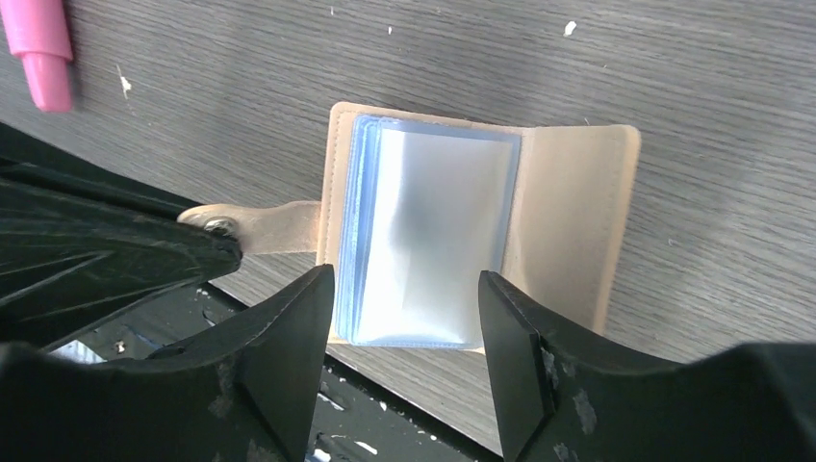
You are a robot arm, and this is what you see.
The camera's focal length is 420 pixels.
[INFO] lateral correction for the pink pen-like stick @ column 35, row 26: left
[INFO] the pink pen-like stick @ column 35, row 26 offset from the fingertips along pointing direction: 191 millimetres
